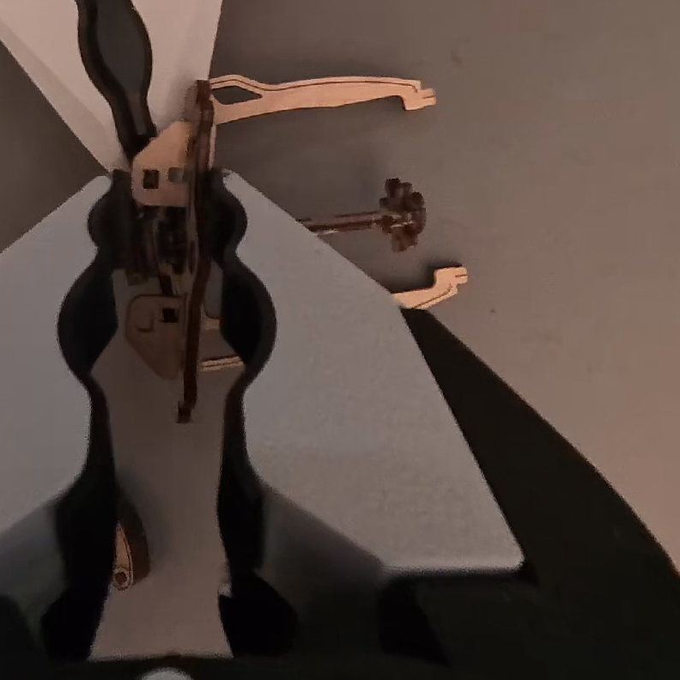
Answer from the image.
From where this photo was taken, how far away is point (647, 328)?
~7.3 inches
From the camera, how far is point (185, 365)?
~6.1 inches
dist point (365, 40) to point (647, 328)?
~4.0 inches
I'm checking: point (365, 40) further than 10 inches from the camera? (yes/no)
no
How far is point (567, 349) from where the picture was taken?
~7.4 inches
